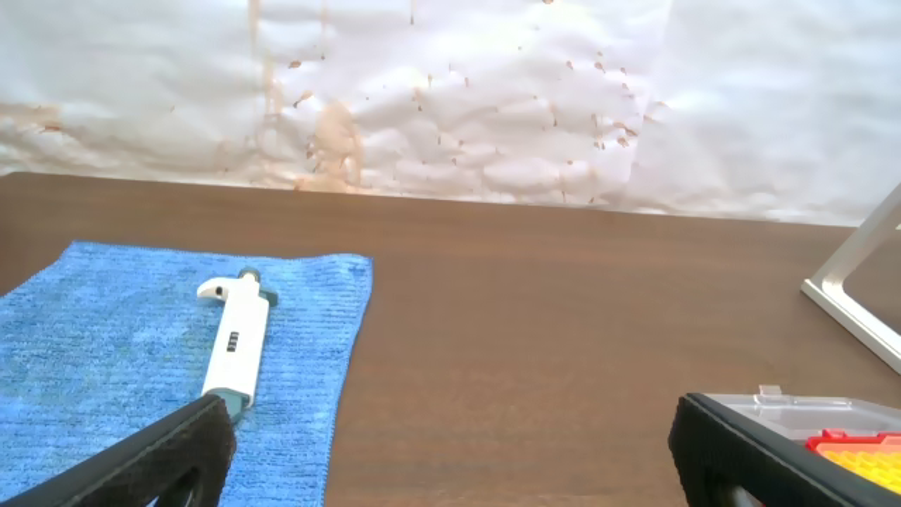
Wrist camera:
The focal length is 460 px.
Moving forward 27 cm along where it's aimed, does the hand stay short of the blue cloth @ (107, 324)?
No.
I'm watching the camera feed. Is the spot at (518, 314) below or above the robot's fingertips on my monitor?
Above.
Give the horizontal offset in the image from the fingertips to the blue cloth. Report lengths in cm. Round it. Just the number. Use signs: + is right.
-27
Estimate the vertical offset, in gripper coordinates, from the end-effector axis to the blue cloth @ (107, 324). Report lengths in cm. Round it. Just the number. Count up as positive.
-13
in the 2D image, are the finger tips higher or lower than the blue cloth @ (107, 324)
Lower.
